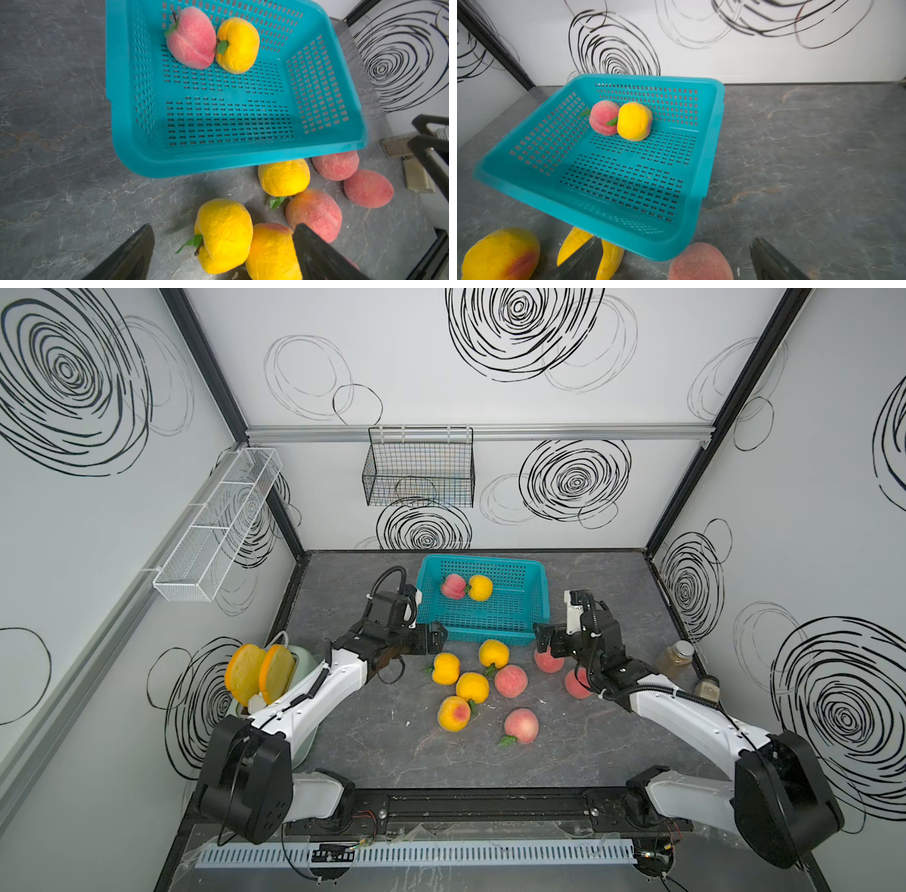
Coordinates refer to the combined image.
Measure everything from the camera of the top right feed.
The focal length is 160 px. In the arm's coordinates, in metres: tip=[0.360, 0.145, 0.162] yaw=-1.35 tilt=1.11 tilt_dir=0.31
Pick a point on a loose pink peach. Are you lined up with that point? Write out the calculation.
Loose pink peach: pixel (700, 261)
Going straight down, the gripper lands at: (693, 240)
Gap right in the picture ≈ 0.002 m
Gap up in the picture ≈ -0.014 m
Picture right, in the arm's axes = (cos(yaw), sin(yaw)) = (cos(-1.35), sin(-1.35)) = (0.219, -0.976)
Picture up, in the arm's axes = (-sin(yaw), cos(yaw)) = (0.976, 0.219)
Move = gap right * picture right + gap up * picture up = 0.002 * (0.219, -0.976) + (-0.014) * (0.976, 0.219) = (-0.013, -0.005) m
Target = tip + move = (0.360, 0.145) + (-0.013, -0.005) = (0.347, 0.140) m
Length of the move = sqrt((-0.013)^2 + (-0.005)^2) = 0.014 m
Lined up (within 0.02 m)? 0.014 < 0.02, so yes
